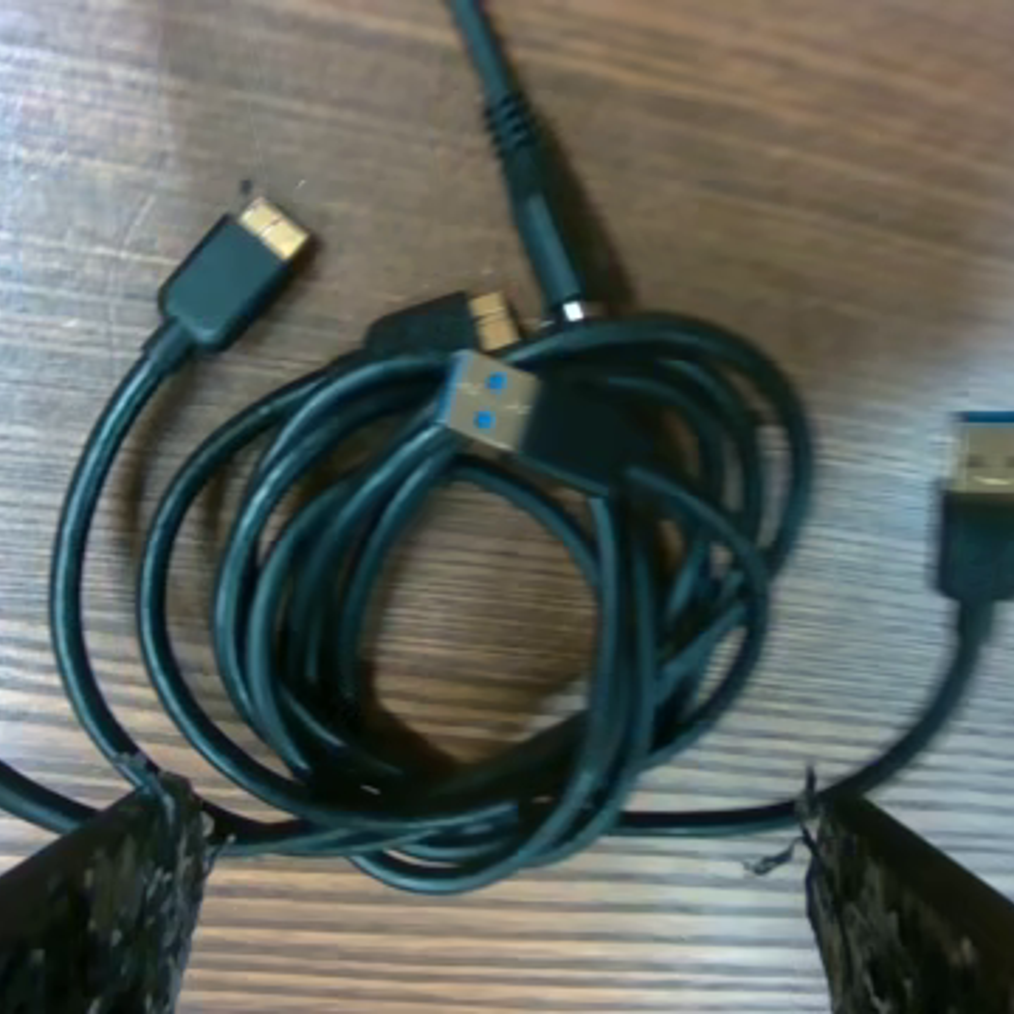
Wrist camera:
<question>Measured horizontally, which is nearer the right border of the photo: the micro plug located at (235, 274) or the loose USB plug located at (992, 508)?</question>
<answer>the loose USB plug</answer>
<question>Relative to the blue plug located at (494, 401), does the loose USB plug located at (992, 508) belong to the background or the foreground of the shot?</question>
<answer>the background</answer>
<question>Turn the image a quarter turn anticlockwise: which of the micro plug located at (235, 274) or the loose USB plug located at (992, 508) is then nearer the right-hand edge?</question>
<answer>the loose USB plug</answer>
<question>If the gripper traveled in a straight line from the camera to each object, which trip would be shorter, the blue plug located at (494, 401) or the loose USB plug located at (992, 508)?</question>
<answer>the blue plug</answer>
